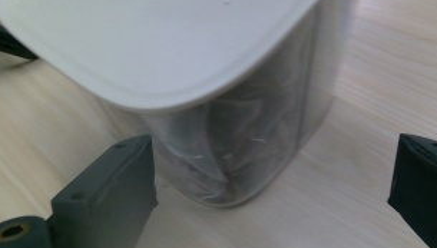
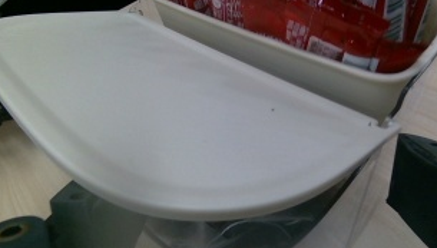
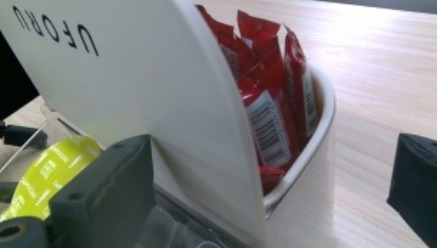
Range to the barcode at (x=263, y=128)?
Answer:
4.3 in
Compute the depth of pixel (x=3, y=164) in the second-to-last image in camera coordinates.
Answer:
12.4 in
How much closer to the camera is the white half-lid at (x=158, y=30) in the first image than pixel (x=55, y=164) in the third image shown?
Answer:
1.2 in
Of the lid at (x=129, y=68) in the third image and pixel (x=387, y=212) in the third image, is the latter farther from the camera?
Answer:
Yep
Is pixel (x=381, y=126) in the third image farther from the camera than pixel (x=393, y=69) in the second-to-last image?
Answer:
Yep
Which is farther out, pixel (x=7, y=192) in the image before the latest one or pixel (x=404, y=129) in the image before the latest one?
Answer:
Pixel (x=7, y=192) in the image before the latest one
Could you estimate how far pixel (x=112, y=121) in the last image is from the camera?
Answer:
4.4 in
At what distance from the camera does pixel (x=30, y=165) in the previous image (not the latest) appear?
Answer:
12.0 in
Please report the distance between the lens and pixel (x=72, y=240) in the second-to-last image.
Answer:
2.7 in
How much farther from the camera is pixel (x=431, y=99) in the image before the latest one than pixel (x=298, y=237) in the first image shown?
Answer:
3.1 in
